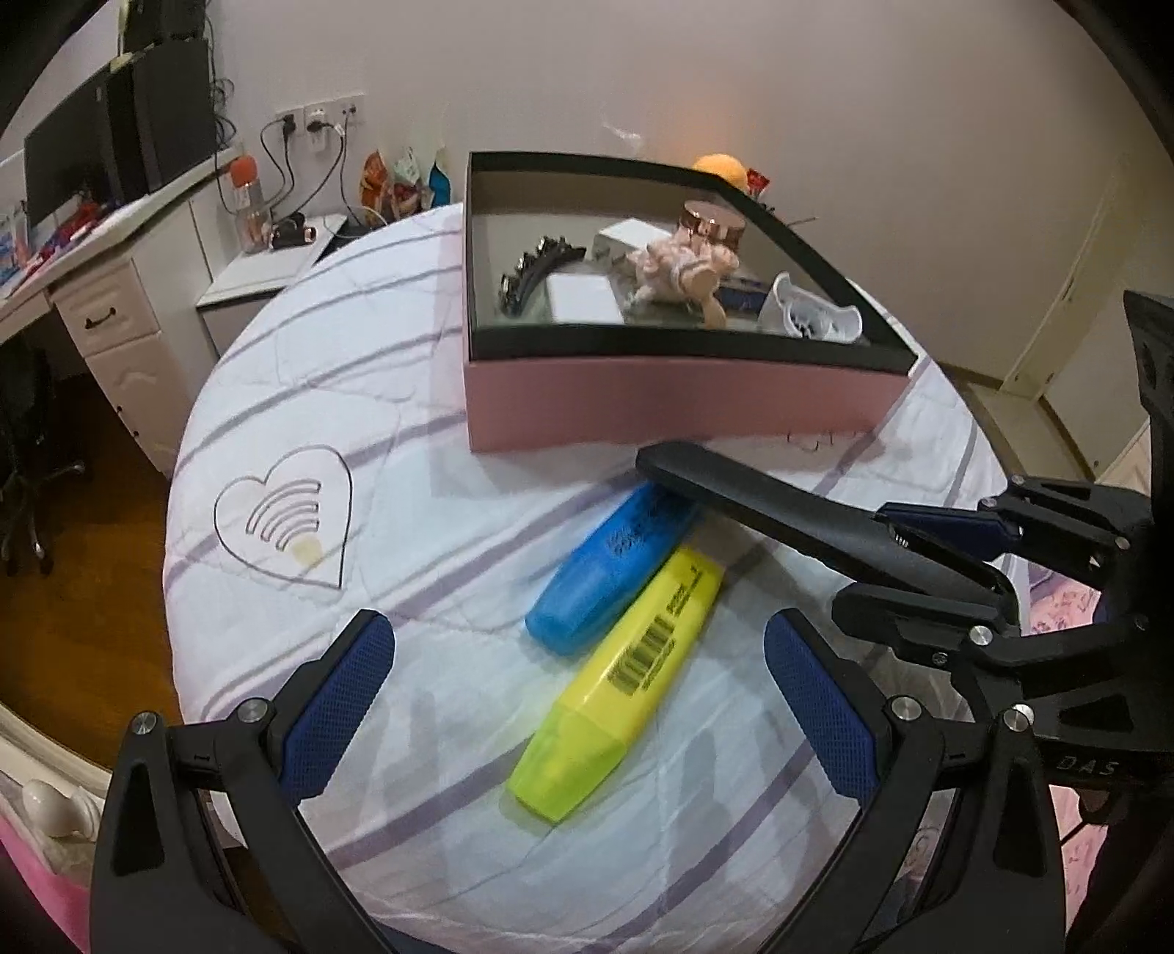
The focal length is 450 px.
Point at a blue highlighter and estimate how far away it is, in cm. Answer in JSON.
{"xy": [610, 569], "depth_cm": 14.7}
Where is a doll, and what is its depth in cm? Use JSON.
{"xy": [683, 265], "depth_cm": 22.0}
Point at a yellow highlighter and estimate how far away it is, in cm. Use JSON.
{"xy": [624, 676], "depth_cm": 12.5}
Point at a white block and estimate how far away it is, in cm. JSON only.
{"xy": [584, 298], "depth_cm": 22.4}
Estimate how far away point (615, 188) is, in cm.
34.6
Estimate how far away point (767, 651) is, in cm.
10.7
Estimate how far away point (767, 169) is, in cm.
99.8
